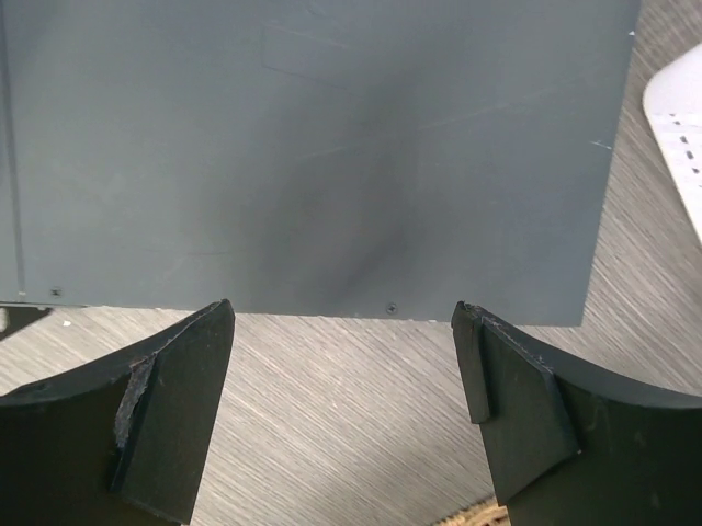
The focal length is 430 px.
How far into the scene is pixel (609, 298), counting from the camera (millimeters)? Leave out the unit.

265

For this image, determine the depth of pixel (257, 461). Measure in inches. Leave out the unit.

10.5

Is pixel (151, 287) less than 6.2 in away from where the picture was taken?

no

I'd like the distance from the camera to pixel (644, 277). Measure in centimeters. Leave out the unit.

26.5

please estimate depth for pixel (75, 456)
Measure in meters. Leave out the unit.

0.066

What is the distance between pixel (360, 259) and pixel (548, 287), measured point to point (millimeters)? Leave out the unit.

96

